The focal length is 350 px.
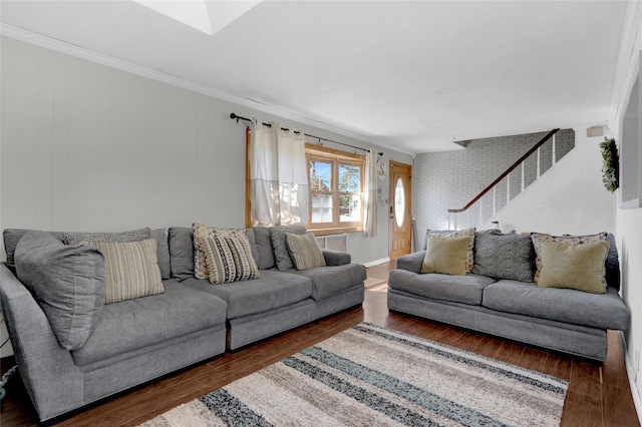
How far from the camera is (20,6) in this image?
2.25 m

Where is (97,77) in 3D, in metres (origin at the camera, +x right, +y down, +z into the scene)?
(-1.92, -1.17, 2.97)

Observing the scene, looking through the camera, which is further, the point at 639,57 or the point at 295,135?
the point at 295,135

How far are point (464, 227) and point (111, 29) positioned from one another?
6744mm

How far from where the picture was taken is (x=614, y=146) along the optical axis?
3.22 meters

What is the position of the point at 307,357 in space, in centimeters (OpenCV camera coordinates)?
(-10, 108, 259)

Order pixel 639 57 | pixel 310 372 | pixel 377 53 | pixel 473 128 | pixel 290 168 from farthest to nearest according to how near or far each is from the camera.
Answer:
pixel 473 128 > pixel 290 168 > pixel 377 53 > pixel 310 372 > pixel 639 57

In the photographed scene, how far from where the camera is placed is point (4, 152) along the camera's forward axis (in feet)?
8.16

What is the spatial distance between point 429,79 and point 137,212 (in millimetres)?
3100

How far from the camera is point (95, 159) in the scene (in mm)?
2955

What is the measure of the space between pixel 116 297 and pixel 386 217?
5439 millimetres

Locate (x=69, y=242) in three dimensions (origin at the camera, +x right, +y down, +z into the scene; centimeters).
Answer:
(-181, 21, 248)

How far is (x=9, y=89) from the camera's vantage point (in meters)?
2.51

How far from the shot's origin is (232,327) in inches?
103

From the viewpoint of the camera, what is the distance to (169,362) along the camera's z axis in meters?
2.24

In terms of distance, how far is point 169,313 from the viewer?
2227 millimetres

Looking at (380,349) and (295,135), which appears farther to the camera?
(295,135)

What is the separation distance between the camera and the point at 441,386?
86.6 inches

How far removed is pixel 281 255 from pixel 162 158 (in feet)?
5.03

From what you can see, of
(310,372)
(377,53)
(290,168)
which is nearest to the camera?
(310,372)

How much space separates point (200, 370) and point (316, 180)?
11.8 ft

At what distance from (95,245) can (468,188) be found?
6996 mm

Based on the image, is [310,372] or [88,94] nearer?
[310,372]
